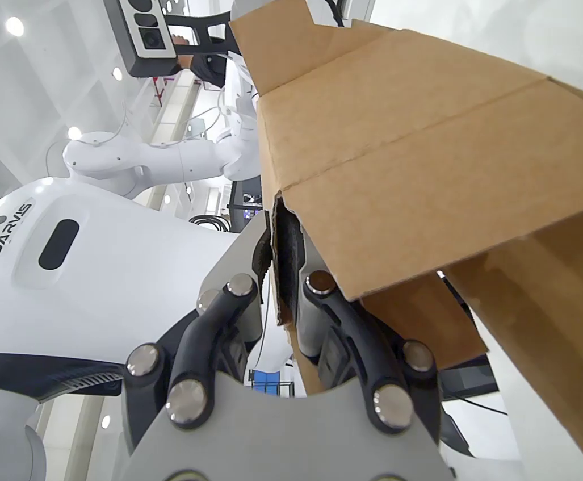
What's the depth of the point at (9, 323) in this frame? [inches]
10.8 inches

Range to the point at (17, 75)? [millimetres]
3000 millimetres

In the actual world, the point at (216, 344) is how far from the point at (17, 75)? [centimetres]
491.8 centimetres

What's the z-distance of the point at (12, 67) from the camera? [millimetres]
2932 millimetres

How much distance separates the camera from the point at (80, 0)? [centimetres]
371.9 centimetres

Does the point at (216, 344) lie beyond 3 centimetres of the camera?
Yes

